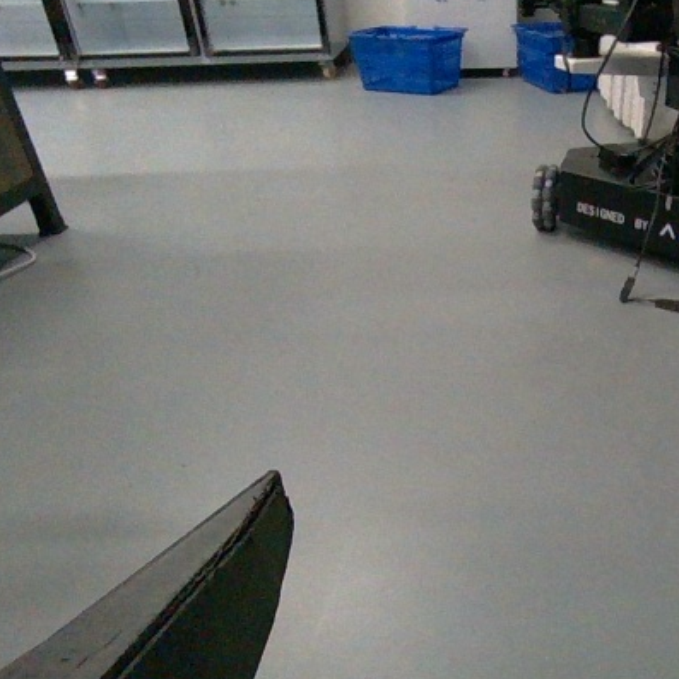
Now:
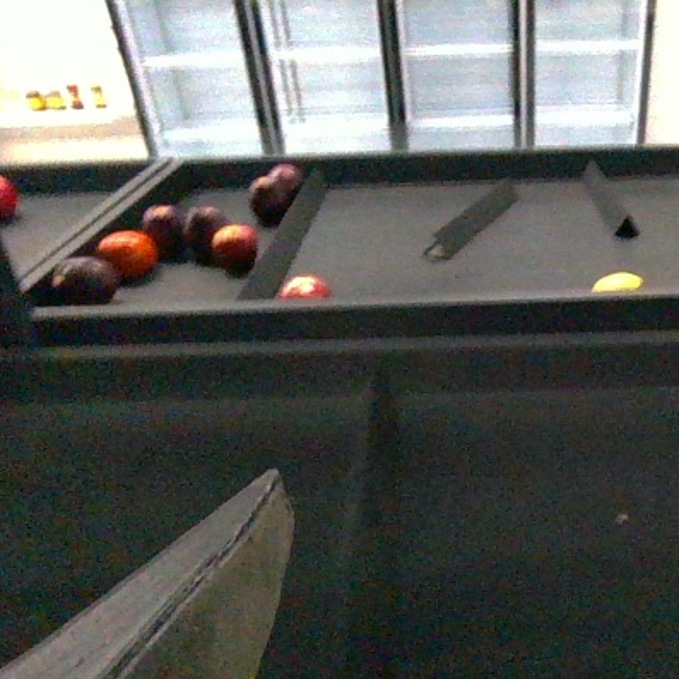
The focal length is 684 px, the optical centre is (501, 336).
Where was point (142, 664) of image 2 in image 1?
on the gripper
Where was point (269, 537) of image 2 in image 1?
on the gripper
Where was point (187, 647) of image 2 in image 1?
on the gripper
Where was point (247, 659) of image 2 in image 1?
on the gripper
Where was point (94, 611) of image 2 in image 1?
on the gripper
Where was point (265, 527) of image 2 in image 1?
on the gripper
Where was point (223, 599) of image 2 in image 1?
on the gripper
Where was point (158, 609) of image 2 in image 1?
on the gripper
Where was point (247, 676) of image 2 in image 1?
on the gripper
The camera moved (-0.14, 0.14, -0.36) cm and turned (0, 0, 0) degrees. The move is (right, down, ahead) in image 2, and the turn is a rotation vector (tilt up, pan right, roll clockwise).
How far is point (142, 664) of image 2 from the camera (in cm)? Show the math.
Match in image 1: it moves with the camera, so can't triangulate
Estimated depth: about 6.7 cm
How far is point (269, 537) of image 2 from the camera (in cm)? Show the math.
Match in image 1: it moves with the camera, so can't triangulate
Estimated depth: about 9.0 cm
